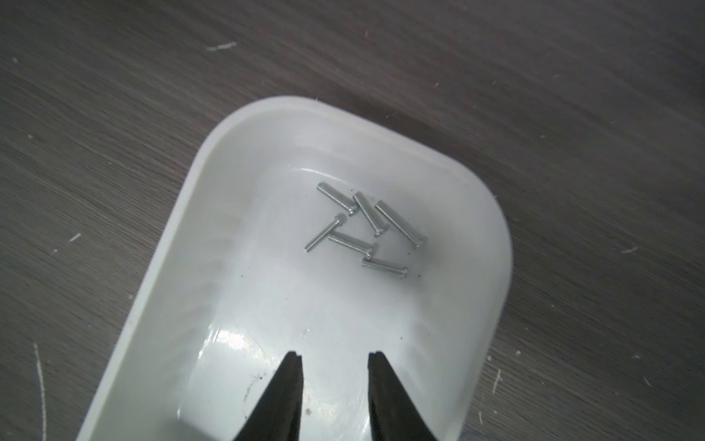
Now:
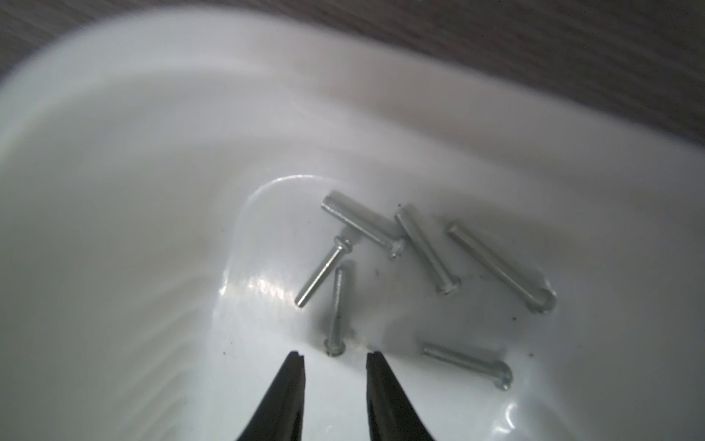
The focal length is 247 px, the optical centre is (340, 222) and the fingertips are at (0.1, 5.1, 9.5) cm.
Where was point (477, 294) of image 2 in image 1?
[390, 239]
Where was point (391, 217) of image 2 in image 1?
[350, 196]
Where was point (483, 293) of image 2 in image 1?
[393, 238]
